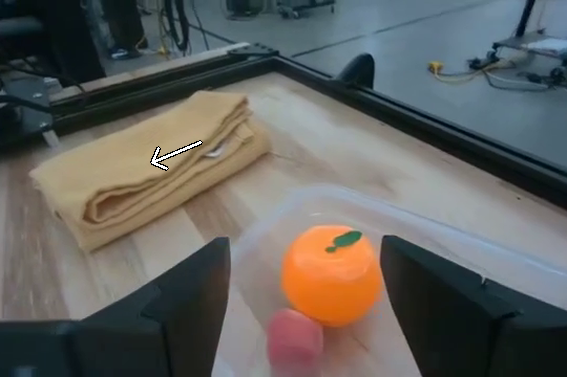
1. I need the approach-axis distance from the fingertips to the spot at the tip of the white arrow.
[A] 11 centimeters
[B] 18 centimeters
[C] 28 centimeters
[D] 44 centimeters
B
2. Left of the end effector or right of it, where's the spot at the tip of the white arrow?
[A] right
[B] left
B
